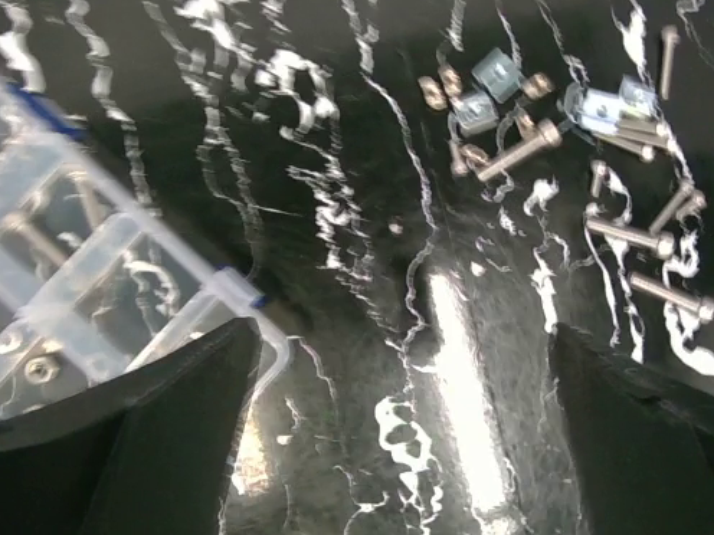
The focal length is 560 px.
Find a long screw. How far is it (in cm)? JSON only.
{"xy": [660, 245], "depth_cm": 30.0}
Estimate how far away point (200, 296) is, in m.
0.28
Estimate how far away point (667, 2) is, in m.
0.31
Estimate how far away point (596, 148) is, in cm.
30.6
